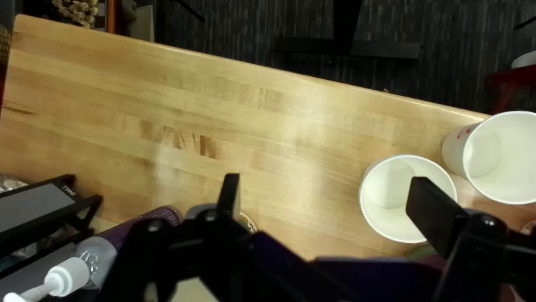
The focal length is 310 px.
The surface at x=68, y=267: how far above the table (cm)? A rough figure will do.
17 centimeters
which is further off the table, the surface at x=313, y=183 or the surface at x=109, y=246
the surface at x=109, y=246
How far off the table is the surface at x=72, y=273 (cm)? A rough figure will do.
17 centimeters
